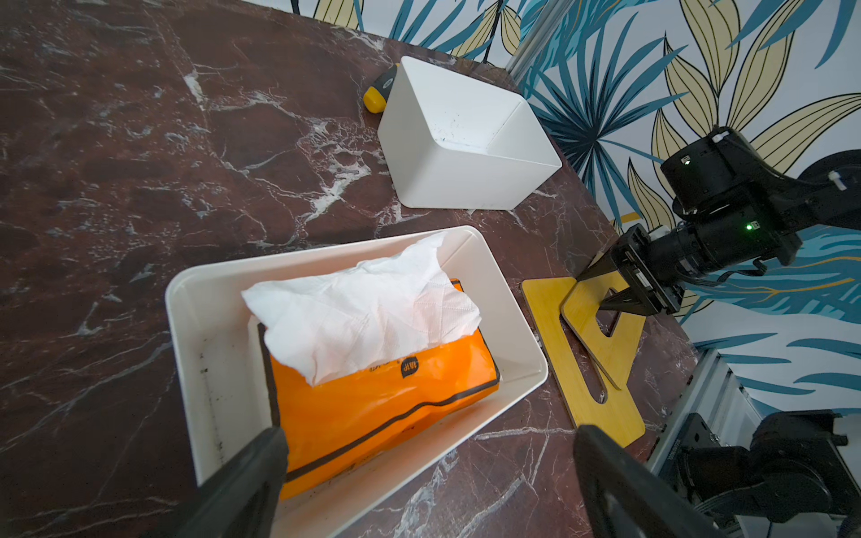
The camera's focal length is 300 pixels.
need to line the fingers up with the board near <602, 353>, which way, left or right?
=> right
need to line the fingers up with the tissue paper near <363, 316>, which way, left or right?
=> left
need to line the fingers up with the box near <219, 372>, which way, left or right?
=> left
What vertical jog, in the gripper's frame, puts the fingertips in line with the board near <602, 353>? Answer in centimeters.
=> down by 19.8 centimeters
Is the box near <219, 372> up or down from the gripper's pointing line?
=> down
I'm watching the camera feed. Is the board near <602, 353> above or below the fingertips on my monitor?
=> above
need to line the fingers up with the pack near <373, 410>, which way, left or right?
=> left
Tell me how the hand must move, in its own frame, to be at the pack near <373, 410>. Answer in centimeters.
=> left by 3.1 centimeters; down by 5.3 centimeters; forward by 5.3 centimeters
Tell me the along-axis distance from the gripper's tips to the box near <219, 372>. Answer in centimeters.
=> 9.5 centimeters
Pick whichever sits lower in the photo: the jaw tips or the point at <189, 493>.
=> the point at <189, 493>
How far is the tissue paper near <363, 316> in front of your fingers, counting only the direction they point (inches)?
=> 3.3 inches
